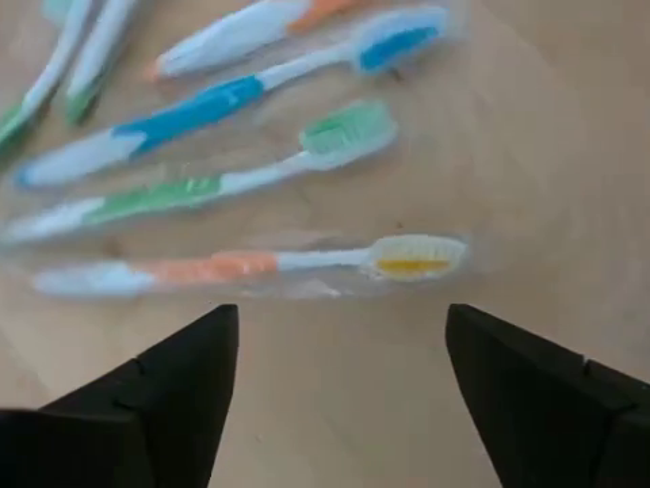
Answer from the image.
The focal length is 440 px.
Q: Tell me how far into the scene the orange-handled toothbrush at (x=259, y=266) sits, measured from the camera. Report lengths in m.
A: 0.170 m
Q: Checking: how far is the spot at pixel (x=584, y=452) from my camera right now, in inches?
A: 2.5 in
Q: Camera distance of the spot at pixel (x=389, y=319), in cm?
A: 16.1 cm
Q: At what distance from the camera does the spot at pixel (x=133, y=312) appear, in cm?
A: 18.4 cm
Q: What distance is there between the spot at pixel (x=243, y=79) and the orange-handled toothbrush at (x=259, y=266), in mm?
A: 71 mm
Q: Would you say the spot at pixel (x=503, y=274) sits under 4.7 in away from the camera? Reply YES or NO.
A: NO
